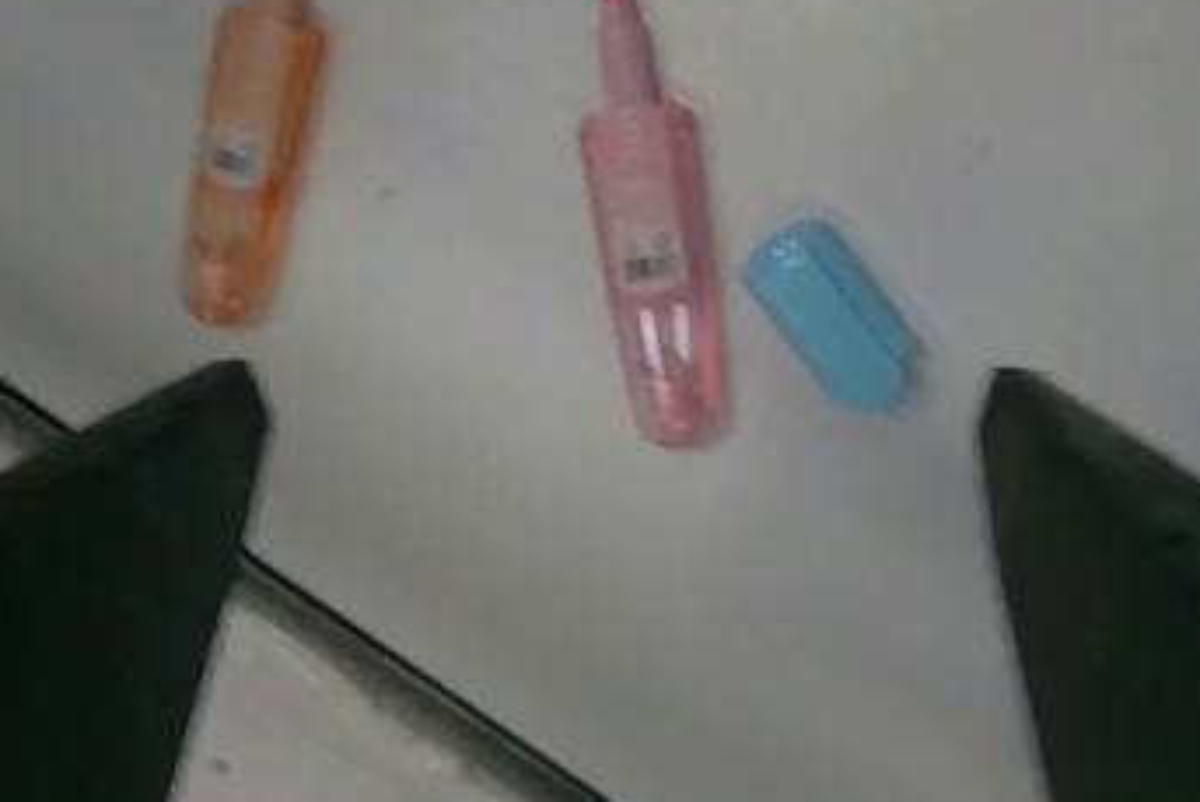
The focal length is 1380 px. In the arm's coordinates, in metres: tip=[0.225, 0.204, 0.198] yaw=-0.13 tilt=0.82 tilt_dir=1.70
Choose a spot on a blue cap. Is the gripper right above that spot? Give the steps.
Blue cap: pixel (802, 274)
Going straight down, the gripper lands at: (849, 238)
Gap right in the image ≈ -0.009 m
Gap up in the image ≈ -0.008 m
Image right, in the arm's axes = (cos(yaw), sin(yaw)) = (cos(-0.13), sin(-0.13)) = (0.992, -0.130)
Image up, in the arm's axes = (-sin(yaw), cos(yaw)) = (0.130, 0.992)
Move = gap right × image right + gap up × image up = -0.009 × (0.992, -0.130) + (-0.008) × (0.130, 0.992) = (-0.010, -0.007) m
Target = tip + move = (0.225, 0.204) + (-0.010, -0.007) = (0.215, 0.197) m
Distance to move = √((-0.010)² + (-0.007)²) = 0.012 m
Lined up (within 0.02 m)? 0.012 < 0.02, so yes
